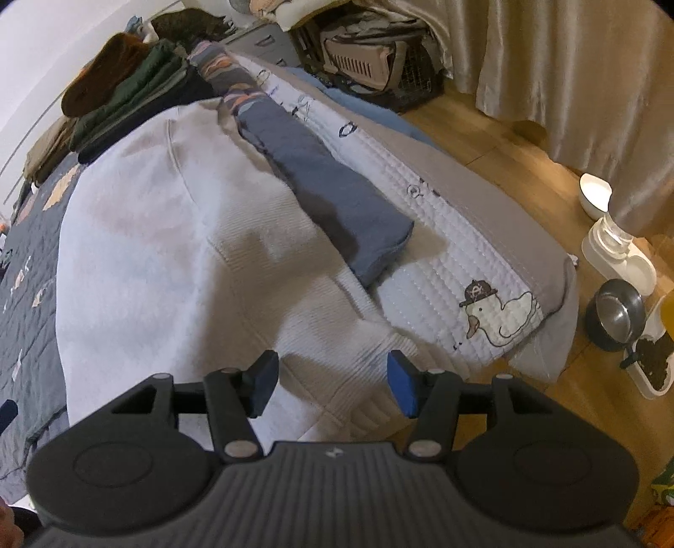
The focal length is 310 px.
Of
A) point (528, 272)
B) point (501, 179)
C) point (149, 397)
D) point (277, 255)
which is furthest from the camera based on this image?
point (501, 179)

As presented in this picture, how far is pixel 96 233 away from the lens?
7.91 inches

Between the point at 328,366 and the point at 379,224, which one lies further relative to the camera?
the point at 379,224

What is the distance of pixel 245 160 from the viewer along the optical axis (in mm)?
222

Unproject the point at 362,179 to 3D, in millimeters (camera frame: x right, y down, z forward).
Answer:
(21, -79, 229)

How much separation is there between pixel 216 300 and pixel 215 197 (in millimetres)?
77

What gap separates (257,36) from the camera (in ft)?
3.83

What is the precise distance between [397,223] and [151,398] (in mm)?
163

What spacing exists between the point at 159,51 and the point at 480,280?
53.3cm

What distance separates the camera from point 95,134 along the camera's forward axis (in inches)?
14.12

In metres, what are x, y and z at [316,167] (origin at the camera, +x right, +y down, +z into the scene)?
(-0.015, -0.097, 0.250)

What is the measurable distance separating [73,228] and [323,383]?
27.3 centimetres

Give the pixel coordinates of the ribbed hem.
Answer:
[370,369]

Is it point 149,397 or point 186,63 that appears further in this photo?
point 186,63

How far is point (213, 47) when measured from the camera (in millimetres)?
860

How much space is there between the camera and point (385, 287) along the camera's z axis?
20.1 centimetres

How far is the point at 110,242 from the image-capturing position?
189 mm

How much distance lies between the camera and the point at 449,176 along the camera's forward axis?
23.3cm
